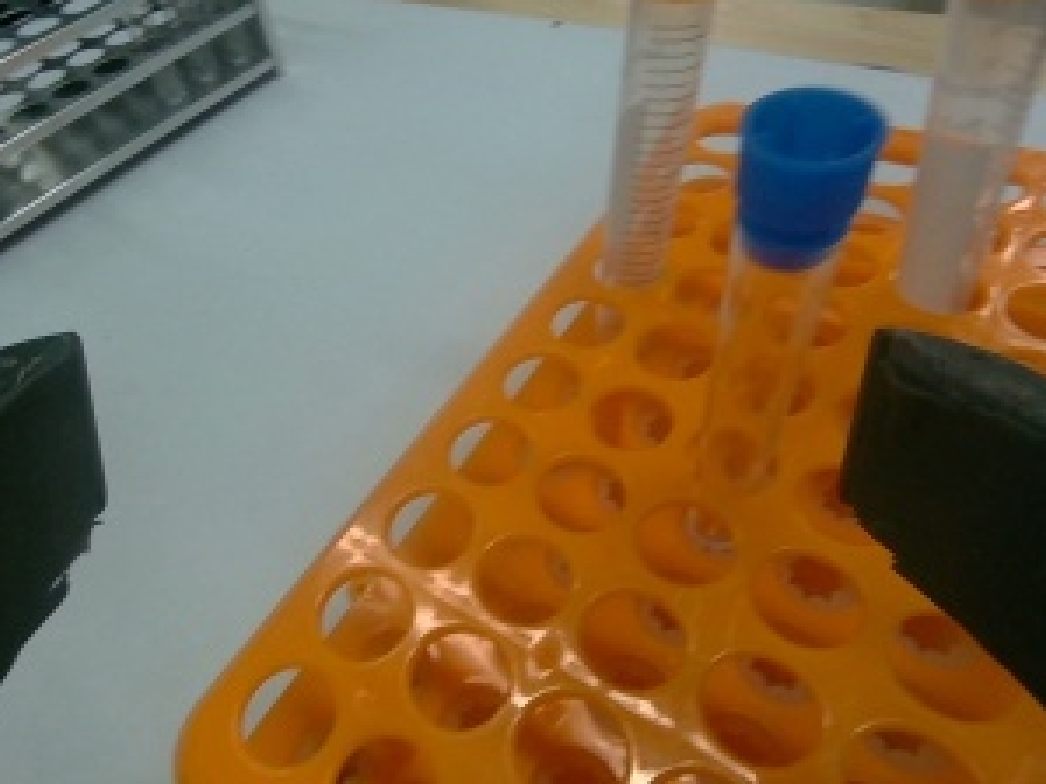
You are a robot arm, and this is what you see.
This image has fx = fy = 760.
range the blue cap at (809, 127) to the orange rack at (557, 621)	92 mm
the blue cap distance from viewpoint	94 mm
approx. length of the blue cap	22 mm
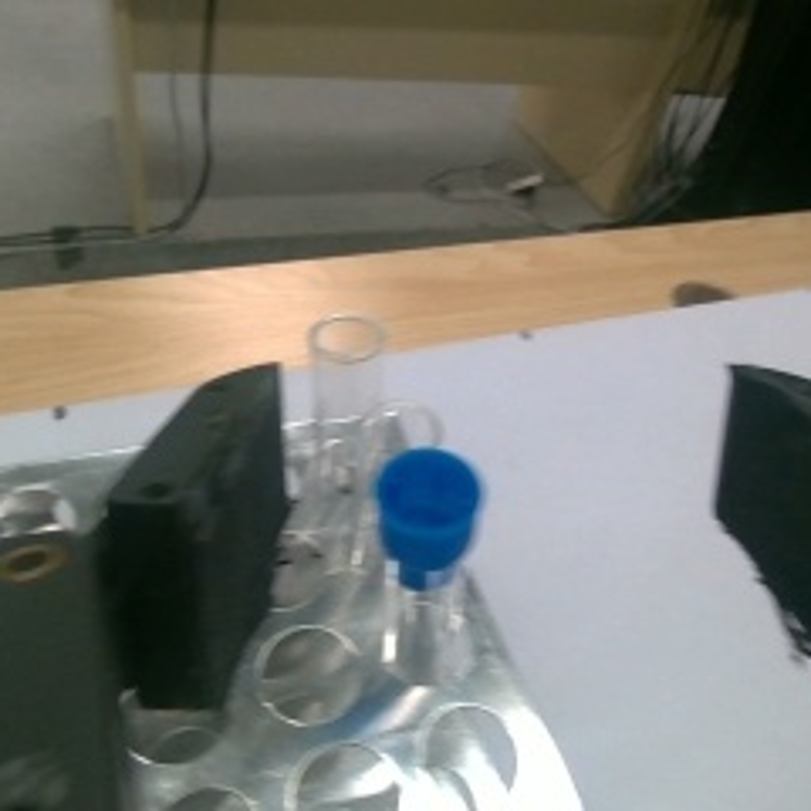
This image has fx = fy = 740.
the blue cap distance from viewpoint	109 mm
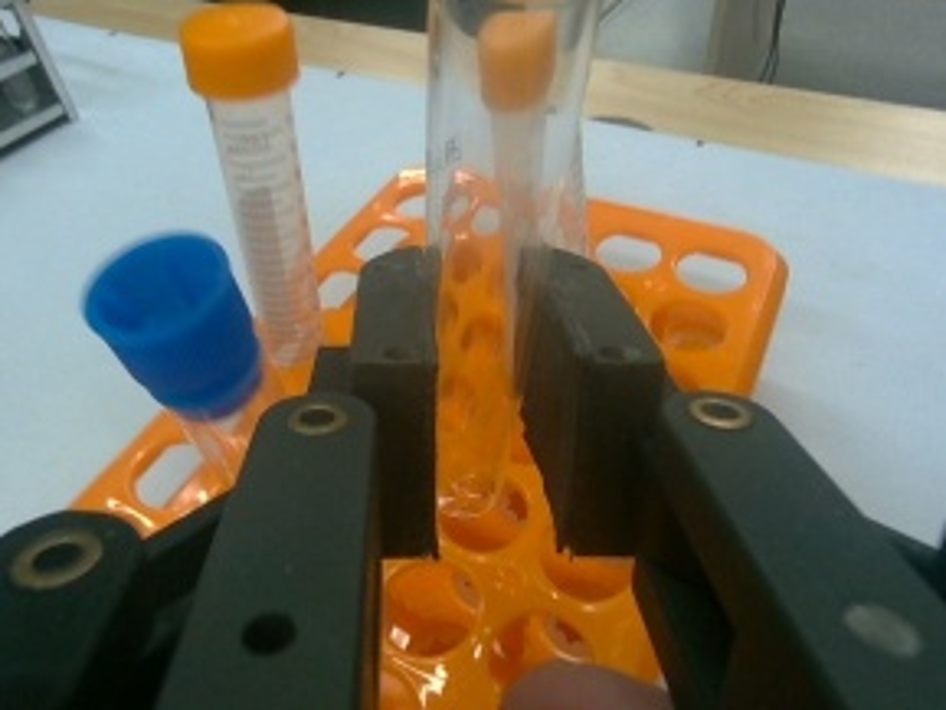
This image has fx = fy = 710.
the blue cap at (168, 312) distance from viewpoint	80 mm
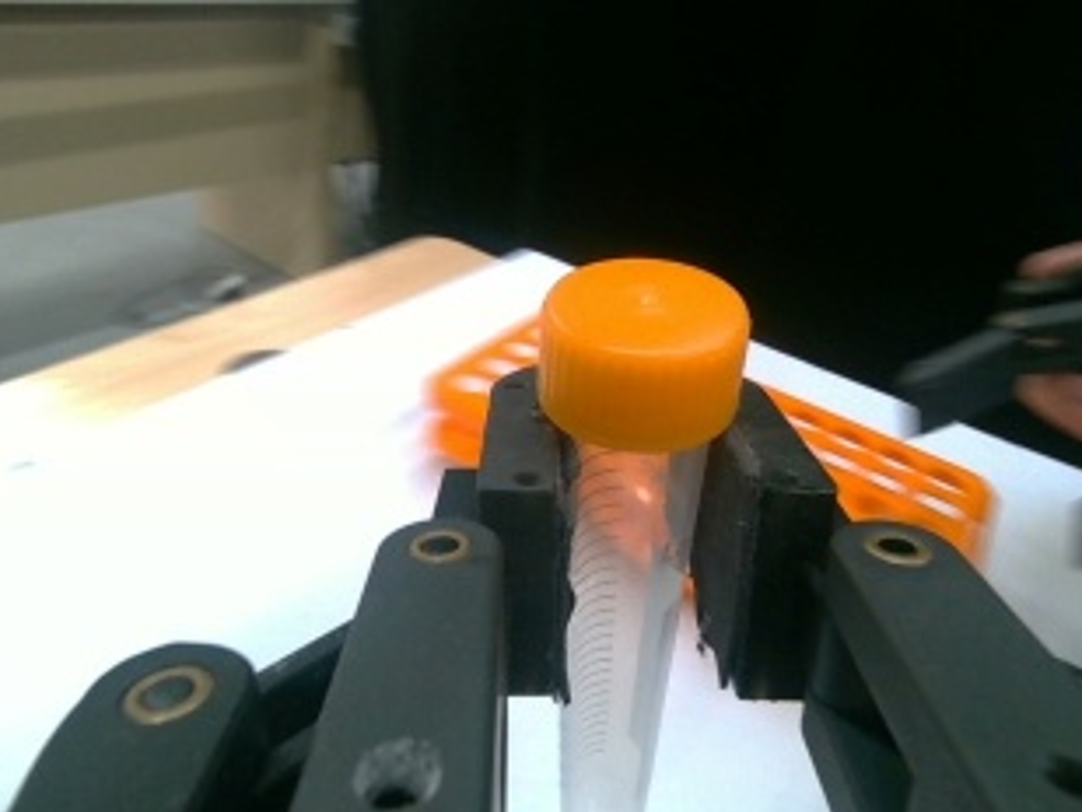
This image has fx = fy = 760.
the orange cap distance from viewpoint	82 mm
